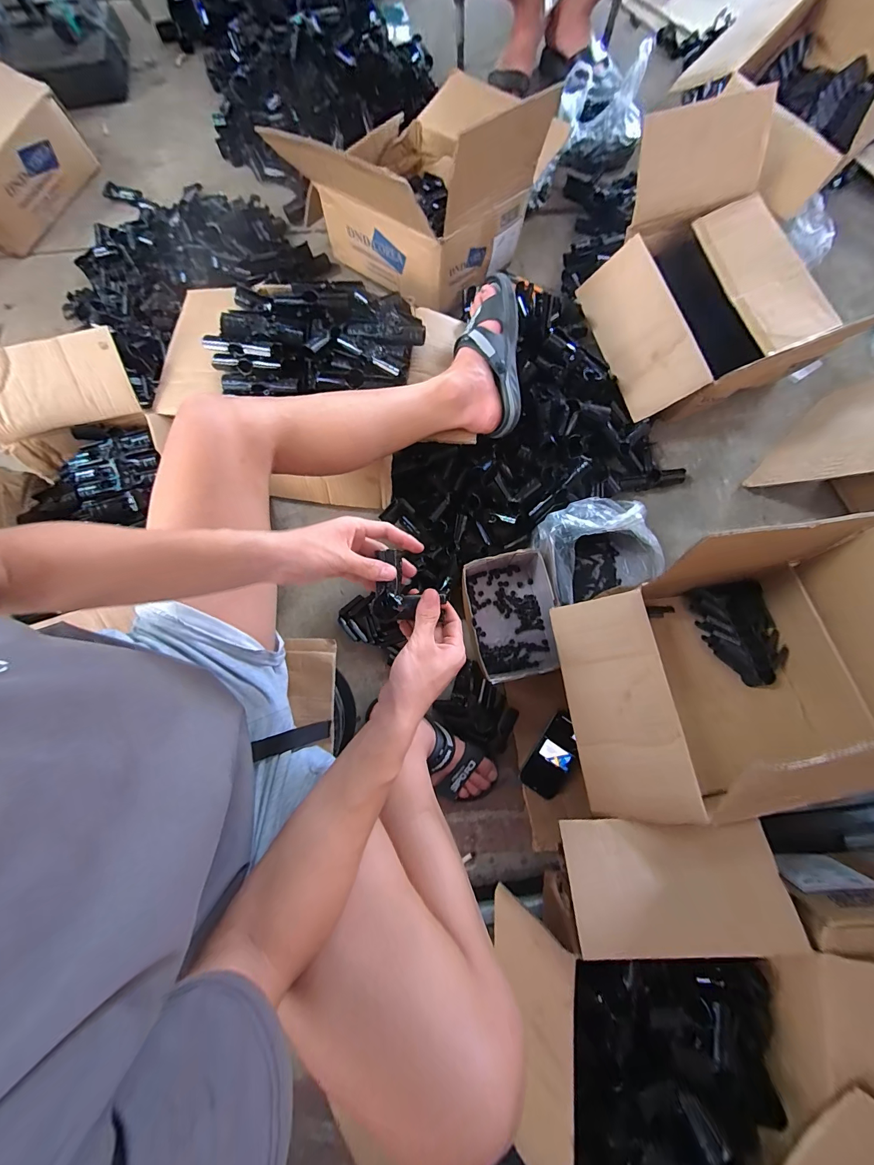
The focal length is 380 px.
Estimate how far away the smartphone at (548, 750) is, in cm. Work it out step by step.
Opposite edges: (569, 715), (524, 786)
Real span parallel to the image plane ≈ 15.0 cm
Span in the image = √((569 − 524)² + (786 − 715)²) = 84 px
Distance from the camera = focal length × real span ÷ span in the image = 380 × 15.0 ÷ 84 = 67.9 cm
